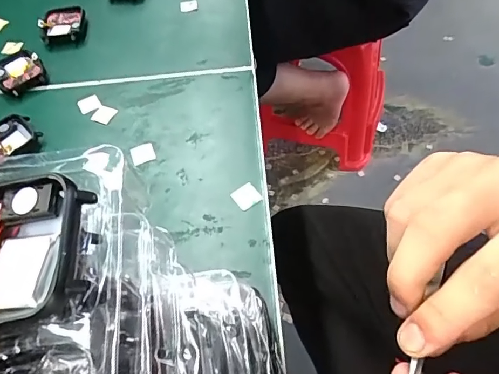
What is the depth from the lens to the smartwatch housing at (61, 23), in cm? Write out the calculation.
Edge pixels: (37, 24), (86, 24)
Actual size across the view ≈ 4.6 cm
Size in the image = 86 - 37 = 49 px
Focal length ≈ 420 px
Depth = focal length * actual size / size in the image = 420 * 4.6 / 49 = 39.4 cm
